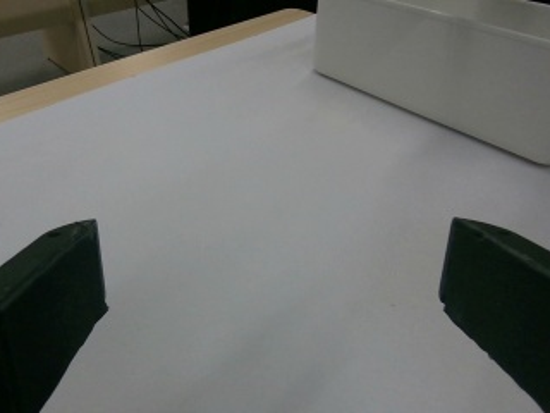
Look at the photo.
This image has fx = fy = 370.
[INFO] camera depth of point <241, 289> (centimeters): 22
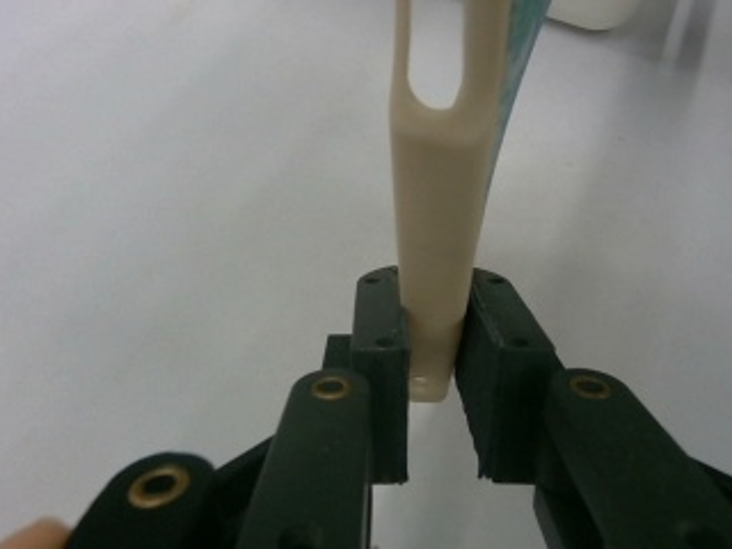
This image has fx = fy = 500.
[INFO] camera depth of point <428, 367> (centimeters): 10
